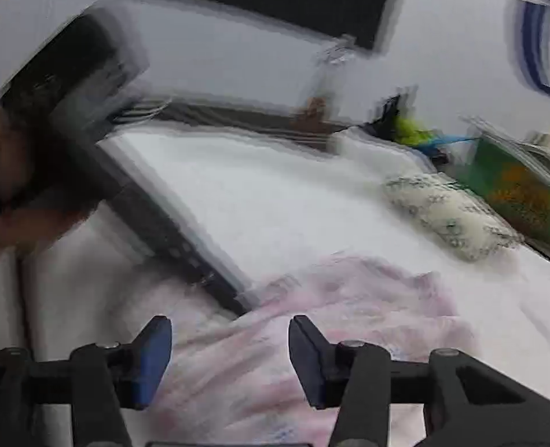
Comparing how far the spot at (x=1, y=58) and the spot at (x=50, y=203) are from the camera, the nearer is the spot at (x=50, y=203).
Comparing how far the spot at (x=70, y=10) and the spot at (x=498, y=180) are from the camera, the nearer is the spot at (x=498, y=180).
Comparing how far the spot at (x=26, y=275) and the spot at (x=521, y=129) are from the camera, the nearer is the spot at (x=26, y=275).
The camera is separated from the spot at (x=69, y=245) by 28.7 centimetres.
